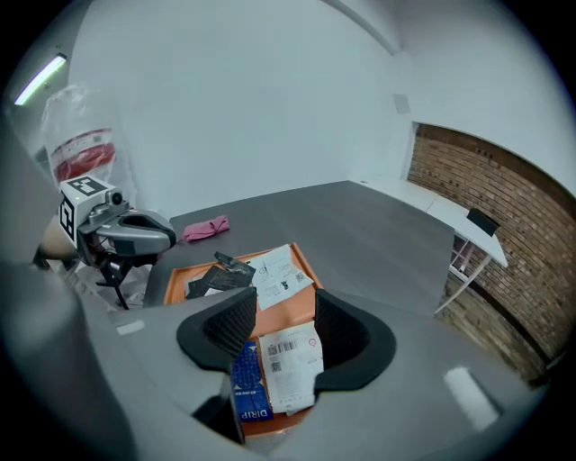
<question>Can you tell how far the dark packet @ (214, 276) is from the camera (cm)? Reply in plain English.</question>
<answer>Somewhere near 19.6 centimetres.</answer>
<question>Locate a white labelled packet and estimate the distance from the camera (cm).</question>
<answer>(274, 271), 20.6 centimetres</answer>
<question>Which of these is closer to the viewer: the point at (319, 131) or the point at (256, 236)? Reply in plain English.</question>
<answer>That would be the point at (256, 236).</answer>
